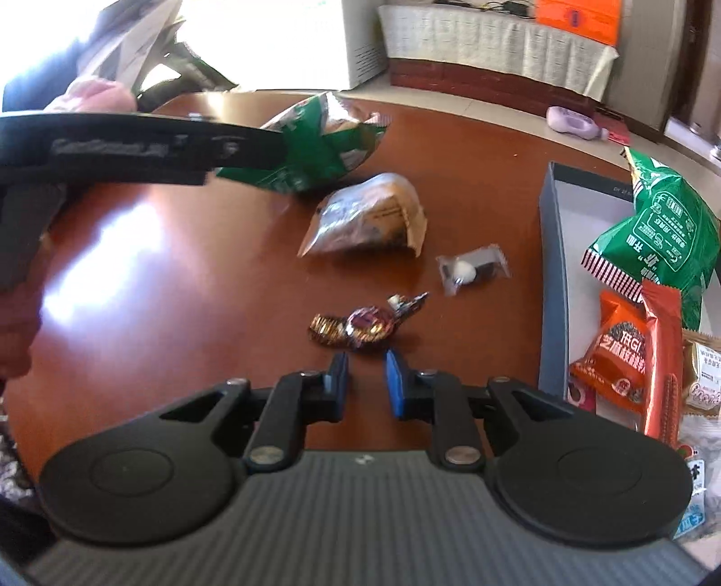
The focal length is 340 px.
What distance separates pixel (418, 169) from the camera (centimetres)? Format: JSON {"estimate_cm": 29.5}
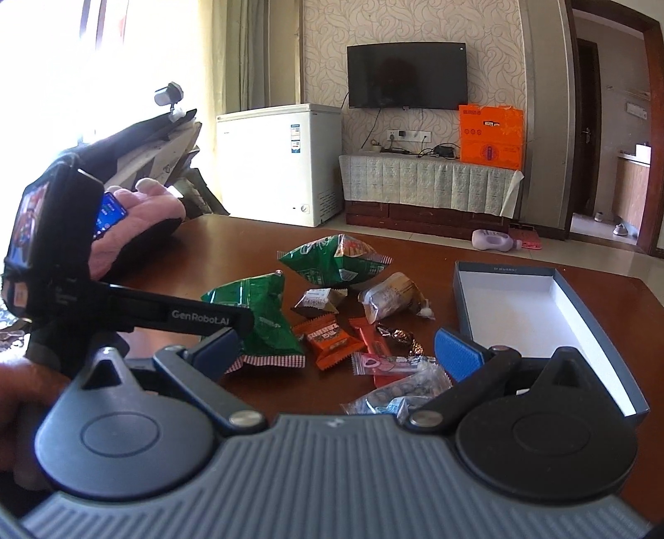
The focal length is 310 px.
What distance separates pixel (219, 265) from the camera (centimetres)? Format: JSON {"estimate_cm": 55.2}
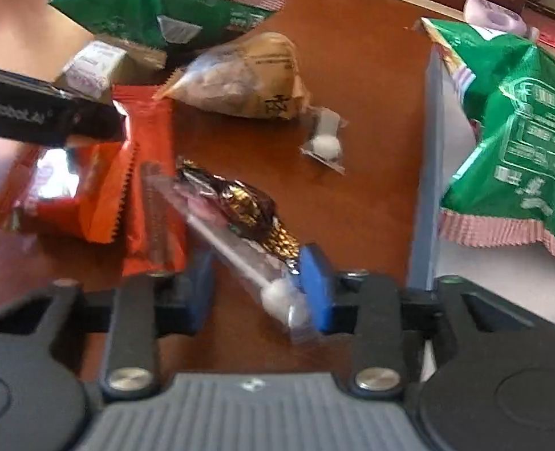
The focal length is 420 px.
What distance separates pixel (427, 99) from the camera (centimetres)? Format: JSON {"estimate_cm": 25.2}
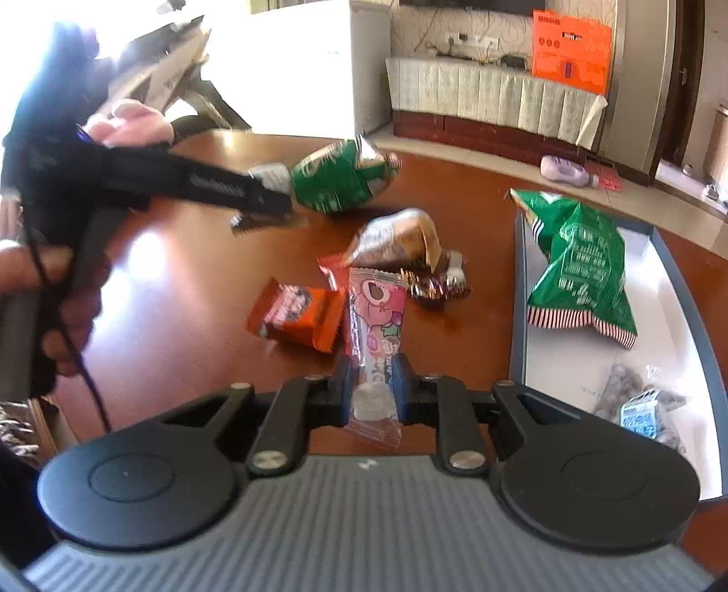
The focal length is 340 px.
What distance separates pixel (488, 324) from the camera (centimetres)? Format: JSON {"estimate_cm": 24.8}
